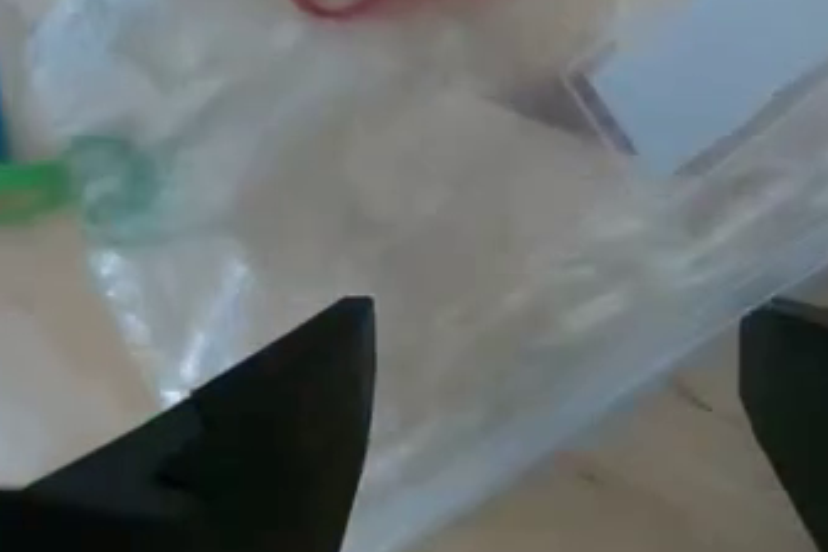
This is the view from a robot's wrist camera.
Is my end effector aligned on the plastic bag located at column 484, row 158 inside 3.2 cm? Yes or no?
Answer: yes
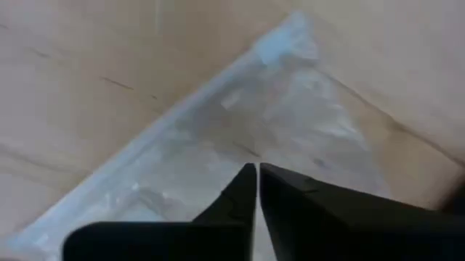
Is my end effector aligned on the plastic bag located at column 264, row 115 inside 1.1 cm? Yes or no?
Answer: no
